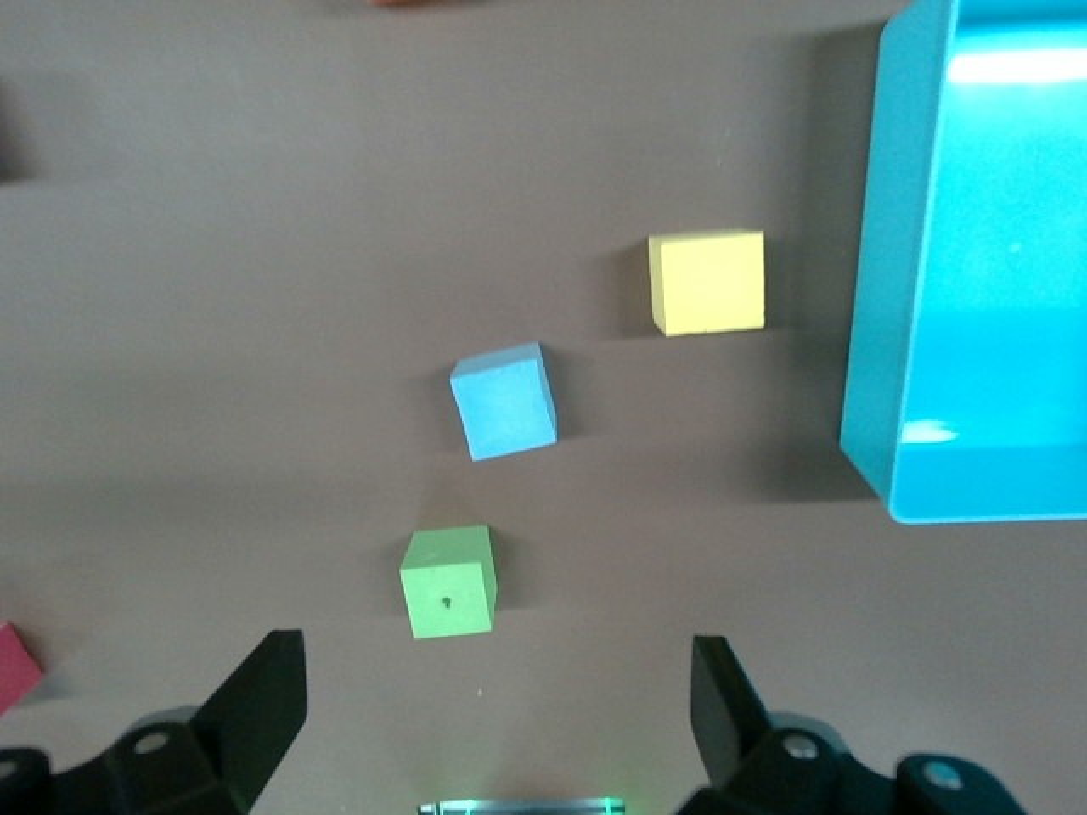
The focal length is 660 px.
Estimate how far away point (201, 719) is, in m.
0.114
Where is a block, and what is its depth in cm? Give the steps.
Pixel: (500, 386)
Edges: (459, 413), (548, 391)
Size in pixels = sqrt((548 - 459)^2 + (413 - 391)^2) = 92 px
Real size ≈ 6.2 cm
Depth = focal length * real size / size in pixels = 660 * 6.2 / 92 = 44.5 cm
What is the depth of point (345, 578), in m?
0.549
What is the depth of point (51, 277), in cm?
47.5
